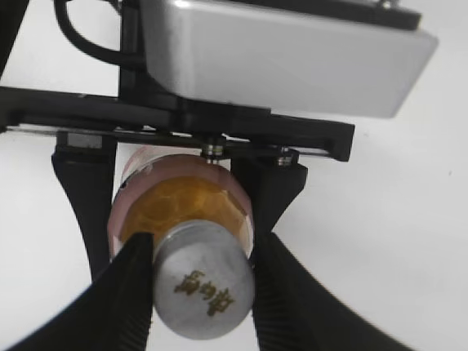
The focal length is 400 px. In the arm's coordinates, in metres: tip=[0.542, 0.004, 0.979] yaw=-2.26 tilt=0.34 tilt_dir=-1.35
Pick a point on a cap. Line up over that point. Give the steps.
Cap: pixel (202, 283)
Where the gripper would land: (204, 265)
Gap right in the picture ~ -0.003 m
Gap up in the picture ~ -0.001 m
Picture right, in the arm's axes = (cos(yaw), sin(yaw)) = (cos(-2.26), sin(-2.26)) = (-0.636, -0.772)
Picture up, in the arm's axes = (-sin(yaw), cos(yaw)) = (0.772, -0.636)
Move = gap right * picture right + gap up * picture up = -0.003 * (-0.636, -0.772) + (-0.001) * (0.772, -0.636) = (0.001, 0.003) m
Goal = tip + move = (0.542, 0.004) + (0.001, 0.003) = (0.543, 0.007) m
Distance to move = sqrt(0.001**2 + 0.003**2) = 0.003 m
Lined up before the move (within 0.02 m)? 0.003 < 0.02, so yes
